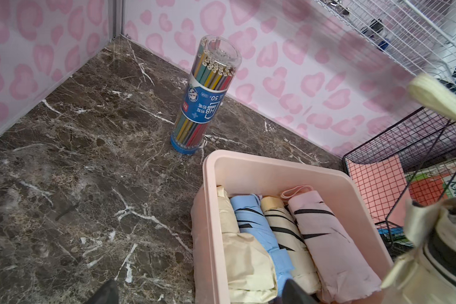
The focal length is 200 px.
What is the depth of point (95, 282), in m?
0.283
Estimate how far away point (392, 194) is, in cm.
53.8
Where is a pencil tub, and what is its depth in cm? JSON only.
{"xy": [219, 58], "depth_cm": 27.9}
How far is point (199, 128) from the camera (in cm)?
37.8
